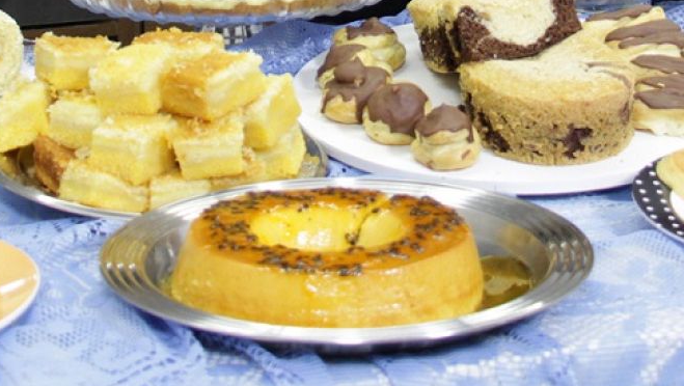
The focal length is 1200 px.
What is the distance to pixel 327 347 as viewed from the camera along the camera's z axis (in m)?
0.94

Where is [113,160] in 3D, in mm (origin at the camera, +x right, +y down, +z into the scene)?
(-232, -33, 1219)

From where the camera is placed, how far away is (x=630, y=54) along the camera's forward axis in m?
1.58

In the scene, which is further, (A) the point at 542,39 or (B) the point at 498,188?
(A) the point at 542,39

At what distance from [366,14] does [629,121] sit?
1.47 m

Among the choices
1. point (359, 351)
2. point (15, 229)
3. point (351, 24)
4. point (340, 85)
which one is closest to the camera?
point (359, 351)

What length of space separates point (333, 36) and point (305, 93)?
0.68 feet

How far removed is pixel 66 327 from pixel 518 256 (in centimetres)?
41

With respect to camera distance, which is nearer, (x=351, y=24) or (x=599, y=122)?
(x=599, y=122)

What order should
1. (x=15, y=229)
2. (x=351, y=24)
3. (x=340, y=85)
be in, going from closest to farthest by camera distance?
(x=15, y=229) < (x=340, y=85) < (x=351, y=24)

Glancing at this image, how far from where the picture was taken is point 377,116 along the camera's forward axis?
4.75 ft

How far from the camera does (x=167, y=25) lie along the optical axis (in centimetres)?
280

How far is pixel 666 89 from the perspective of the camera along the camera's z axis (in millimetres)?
1490

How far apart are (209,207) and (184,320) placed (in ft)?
0.71

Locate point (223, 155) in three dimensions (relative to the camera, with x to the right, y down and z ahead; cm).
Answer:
(-12, -4, 122)

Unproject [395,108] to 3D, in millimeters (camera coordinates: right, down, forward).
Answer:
(65, -101, 1435)

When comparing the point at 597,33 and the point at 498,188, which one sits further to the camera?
the point at 597,33

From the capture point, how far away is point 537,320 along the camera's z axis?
3.37 ft

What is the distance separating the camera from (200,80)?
120cm

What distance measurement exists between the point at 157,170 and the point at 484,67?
47 cm

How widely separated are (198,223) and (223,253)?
8cm

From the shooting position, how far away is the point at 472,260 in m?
1.01

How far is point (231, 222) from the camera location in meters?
1.03
